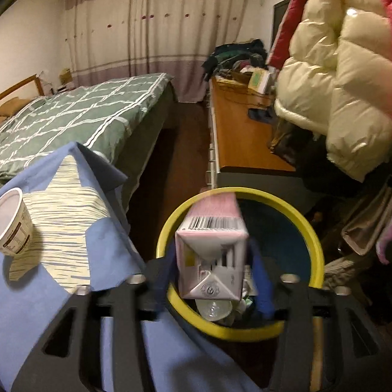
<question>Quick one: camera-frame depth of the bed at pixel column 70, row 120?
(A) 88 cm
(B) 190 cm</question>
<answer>A</answer>
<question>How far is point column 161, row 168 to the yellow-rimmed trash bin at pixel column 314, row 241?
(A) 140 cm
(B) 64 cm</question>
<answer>A</answer>
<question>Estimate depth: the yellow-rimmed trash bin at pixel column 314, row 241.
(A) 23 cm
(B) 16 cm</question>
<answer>A</answer>
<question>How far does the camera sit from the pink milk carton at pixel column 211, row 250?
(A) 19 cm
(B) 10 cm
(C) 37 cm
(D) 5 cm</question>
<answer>B</answer>
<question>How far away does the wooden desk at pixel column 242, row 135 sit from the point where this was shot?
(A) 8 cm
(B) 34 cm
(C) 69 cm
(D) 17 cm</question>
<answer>C</answer>
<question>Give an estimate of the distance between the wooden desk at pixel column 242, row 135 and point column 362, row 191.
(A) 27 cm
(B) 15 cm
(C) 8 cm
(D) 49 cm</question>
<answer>D</answer>
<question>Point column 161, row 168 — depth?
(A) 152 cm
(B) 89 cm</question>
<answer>A</answer>
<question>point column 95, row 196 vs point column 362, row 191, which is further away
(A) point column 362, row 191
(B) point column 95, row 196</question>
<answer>A</answer>
